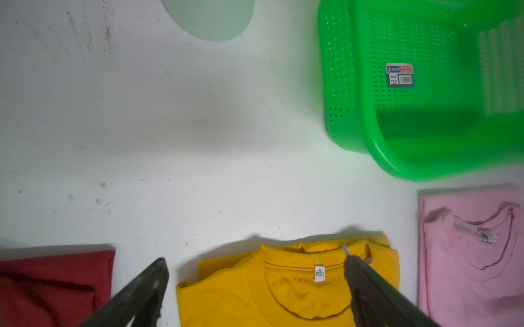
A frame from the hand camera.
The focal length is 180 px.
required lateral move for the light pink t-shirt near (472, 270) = Right.
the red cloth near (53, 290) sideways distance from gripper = Left: 17.0 cm.
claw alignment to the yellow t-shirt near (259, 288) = Right: 0.0 cm, down: 11.7 cm.
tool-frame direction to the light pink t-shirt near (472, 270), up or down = Down.
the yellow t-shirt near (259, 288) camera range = 19.9 cm.
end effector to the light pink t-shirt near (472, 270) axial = 12.8 cm.
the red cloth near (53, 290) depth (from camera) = 15.2 cm.
